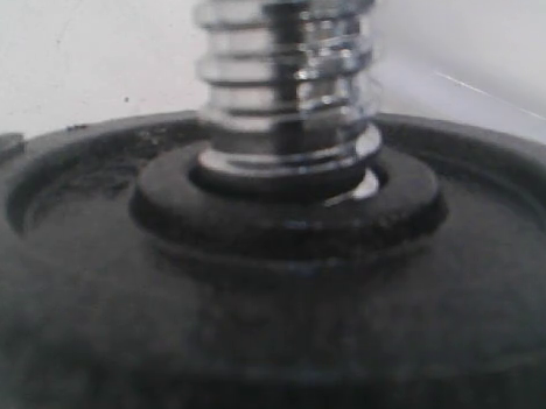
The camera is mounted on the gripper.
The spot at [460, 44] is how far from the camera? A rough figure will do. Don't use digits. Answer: nineteen centimetres
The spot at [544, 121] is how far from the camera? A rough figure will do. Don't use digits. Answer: nineteen centimetres
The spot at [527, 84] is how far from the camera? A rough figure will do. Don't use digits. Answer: nineteen centimetres
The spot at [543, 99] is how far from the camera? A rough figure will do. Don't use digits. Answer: nineteen centimetres
